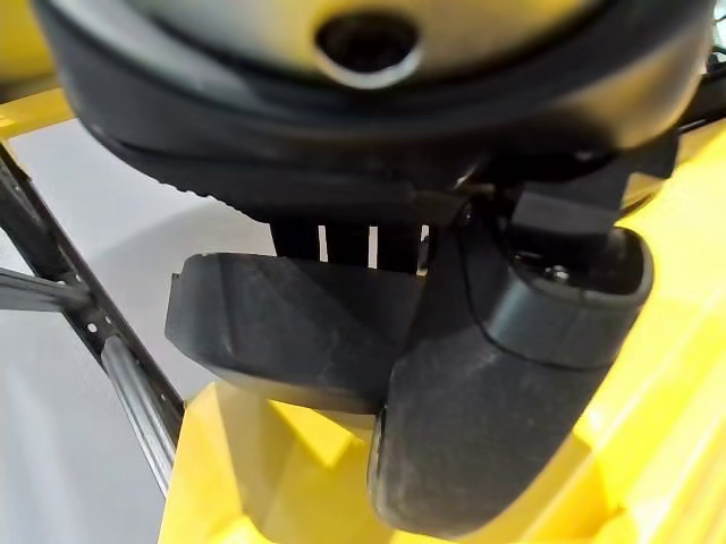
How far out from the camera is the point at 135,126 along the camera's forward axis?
55mm

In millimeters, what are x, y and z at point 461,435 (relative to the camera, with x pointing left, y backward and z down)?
(-18, -74, 32)

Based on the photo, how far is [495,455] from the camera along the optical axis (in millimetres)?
73

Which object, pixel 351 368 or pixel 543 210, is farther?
pixel 351 368

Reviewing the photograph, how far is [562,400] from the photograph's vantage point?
0.221ft

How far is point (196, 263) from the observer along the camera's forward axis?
3.62 inches

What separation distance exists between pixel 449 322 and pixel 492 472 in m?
0.035

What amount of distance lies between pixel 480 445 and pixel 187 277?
0.085 metres

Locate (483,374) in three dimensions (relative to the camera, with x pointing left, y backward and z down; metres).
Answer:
(-0.021, -0.068, 0.018)

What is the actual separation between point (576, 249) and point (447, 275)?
0.080 ft

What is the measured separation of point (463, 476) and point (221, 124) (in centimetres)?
8.3

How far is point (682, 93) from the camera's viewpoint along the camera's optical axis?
54 mm

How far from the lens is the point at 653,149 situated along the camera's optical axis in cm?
6.0

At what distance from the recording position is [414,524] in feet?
0.280

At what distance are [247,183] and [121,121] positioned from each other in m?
0.020

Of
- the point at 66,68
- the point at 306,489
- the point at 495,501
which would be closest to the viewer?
the point at 66,68

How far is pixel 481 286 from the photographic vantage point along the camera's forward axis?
0.216 ft

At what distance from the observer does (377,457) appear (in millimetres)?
87

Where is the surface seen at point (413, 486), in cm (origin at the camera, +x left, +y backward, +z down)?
(-0.8, -8.0, 4.7)

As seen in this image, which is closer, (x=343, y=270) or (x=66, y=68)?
(x=66, y=68)

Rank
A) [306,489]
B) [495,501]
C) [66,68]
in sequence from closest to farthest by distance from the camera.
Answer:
[66,68], [495,501], [306,489]

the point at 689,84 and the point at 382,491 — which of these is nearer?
the point at 689,84

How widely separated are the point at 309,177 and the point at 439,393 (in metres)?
0.051
